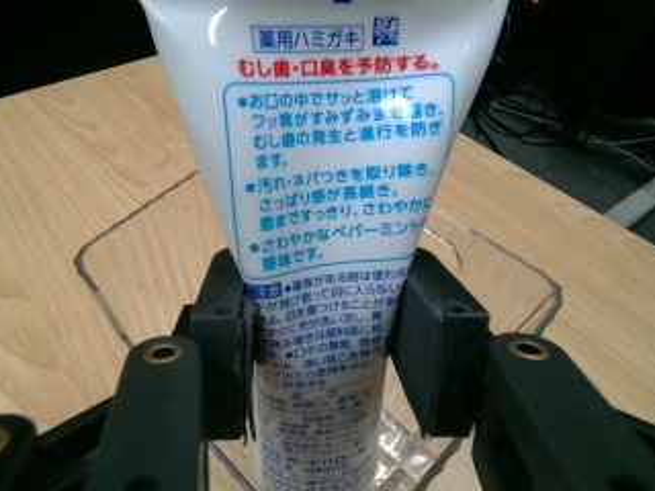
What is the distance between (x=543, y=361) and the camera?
0.07 m

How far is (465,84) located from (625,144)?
195.4 cm

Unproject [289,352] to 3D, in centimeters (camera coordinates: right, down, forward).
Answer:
(-0.7, 2.0, 8.4)

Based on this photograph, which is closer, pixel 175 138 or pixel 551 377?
pixel 551 377

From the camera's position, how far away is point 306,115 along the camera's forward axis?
6.8 cm

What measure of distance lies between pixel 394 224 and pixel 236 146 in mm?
30

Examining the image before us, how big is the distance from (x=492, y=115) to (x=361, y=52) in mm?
1848

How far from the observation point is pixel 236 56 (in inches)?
2.48

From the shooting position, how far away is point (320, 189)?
0.07m

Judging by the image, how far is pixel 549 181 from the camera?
1.53m

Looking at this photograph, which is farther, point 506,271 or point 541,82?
point 541,82

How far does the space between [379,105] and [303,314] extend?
3.8cm

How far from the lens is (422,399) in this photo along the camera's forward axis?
0.08 m

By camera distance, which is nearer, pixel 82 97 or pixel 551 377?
pixel 551 377

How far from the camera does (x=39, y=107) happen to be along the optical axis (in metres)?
0.35

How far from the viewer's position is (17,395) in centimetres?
19.5

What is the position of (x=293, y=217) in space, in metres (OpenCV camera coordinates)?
(-0.006, -0.005, 0.074)

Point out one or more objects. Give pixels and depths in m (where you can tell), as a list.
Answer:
- white toothpaste tube [326,154]: 0.071 m
- clear plastic box [138,246]
